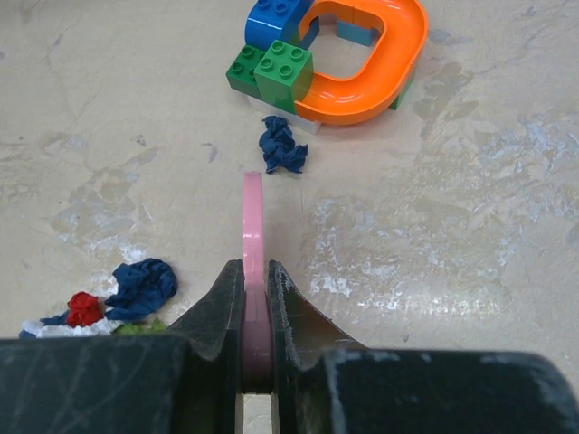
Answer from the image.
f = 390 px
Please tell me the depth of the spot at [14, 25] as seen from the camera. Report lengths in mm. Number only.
419

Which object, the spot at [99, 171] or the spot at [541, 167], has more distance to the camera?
spot at [99, 171]

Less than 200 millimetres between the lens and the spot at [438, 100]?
no

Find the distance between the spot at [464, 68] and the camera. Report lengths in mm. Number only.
331

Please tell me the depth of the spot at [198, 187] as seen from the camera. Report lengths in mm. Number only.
326

